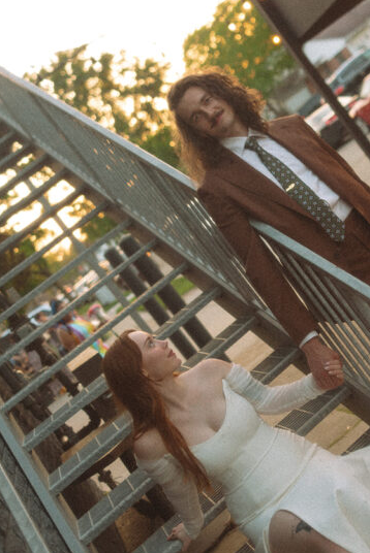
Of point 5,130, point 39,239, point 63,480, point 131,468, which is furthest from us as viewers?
point 39,239

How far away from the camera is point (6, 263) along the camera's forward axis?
15078mm

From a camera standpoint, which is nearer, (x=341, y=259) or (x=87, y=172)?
(x=341, y=259)

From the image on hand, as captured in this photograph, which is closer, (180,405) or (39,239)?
(180,405)

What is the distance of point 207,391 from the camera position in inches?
107

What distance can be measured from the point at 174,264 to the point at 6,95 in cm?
250

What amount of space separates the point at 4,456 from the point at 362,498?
1.75 m

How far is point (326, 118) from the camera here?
20037 millimetres

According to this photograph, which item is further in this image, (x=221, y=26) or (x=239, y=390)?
(x=221, y=26)

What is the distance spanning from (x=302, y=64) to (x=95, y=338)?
499cm

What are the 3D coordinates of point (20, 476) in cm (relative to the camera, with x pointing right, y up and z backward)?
(-74, -90, -345)

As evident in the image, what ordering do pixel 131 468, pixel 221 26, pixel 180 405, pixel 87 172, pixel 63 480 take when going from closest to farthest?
pixel 180 405, pixel 63 480, pixel 131 468, pixel 87 172, pixel 221 26

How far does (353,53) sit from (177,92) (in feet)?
167

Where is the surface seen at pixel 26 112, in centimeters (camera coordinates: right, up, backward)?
(-132, 137, -611)

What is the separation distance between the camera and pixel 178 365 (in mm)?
2859

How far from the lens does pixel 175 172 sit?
3513 mm

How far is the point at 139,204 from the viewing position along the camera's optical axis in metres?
5.10

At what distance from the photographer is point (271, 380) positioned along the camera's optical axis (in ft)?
11.7

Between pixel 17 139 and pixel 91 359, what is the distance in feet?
9.32

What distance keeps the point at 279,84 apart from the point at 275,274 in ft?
137

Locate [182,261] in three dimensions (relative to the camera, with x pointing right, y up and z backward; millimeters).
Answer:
(-14, 104, -4920)

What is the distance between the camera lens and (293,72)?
44201 mm

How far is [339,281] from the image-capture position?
2.60 metres
